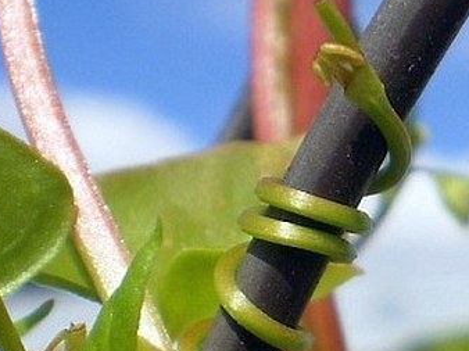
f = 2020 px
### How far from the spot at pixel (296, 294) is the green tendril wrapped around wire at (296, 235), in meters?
roughly 0.003 meters

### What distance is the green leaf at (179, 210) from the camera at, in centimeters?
roughly 12.1 centimeters

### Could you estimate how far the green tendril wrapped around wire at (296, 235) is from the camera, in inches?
roughly 3.7 inches

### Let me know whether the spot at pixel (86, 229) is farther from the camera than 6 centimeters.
yes

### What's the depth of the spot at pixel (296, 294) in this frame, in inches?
roughly 3.8 inches

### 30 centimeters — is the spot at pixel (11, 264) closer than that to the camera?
yes

